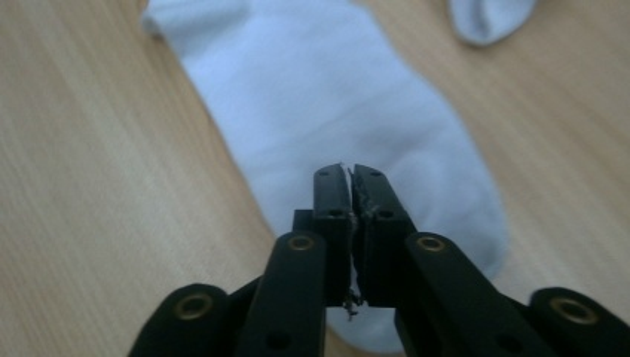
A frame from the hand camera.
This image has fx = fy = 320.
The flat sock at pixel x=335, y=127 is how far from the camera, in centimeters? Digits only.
13.1
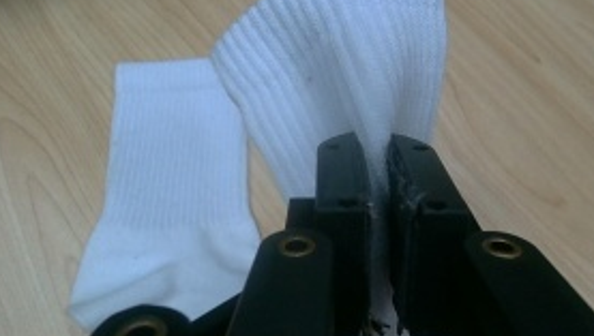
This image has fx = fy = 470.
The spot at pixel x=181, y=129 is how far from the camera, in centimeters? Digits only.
25.1
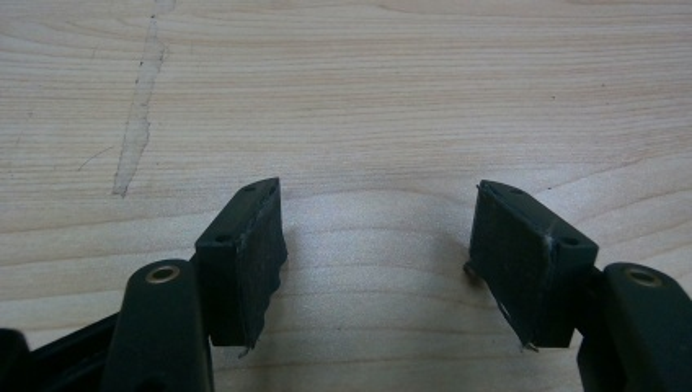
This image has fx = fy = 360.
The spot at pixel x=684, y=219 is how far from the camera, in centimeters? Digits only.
11.4
